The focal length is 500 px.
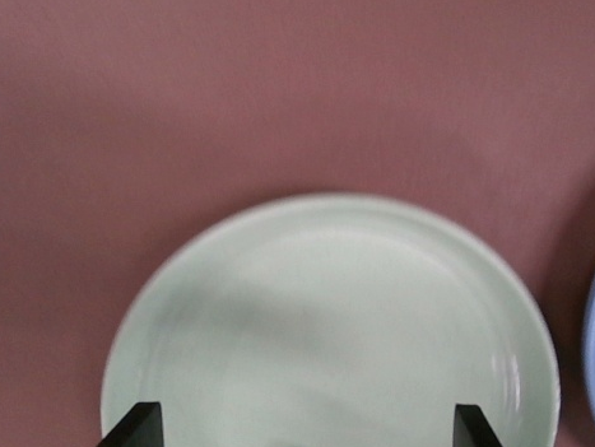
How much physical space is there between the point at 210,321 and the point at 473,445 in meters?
0.13

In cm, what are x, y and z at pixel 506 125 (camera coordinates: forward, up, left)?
(21.6, 4.4, -9.4)

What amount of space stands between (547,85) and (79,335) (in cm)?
24.0

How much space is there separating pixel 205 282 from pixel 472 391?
0.447 feet

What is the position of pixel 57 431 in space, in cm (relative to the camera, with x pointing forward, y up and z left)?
(24.0, -9.9, 11.4)

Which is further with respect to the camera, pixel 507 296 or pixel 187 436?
pixel 187 436

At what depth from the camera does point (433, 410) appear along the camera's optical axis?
23.1 centimetres

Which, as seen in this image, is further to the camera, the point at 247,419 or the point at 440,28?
the point at 247,419

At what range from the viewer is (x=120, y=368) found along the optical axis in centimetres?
20.9

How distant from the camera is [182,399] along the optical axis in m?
0.23

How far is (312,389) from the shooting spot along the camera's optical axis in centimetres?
23.1

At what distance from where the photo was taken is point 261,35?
0.697 feet

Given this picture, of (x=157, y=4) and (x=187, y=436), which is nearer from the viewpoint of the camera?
(x=157, y=4)

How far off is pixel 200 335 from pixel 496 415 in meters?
0.15

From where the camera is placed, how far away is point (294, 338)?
8.93 inches

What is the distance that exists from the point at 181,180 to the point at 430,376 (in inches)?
5.75

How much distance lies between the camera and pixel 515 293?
0.20 meters

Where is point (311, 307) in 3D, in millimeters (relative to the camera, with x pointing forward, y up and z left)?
(225, -38, -7)

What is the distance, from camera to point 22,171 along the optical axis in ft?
0.73

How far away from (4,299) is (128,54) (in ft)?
0.40

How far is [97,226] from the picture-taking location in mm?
226
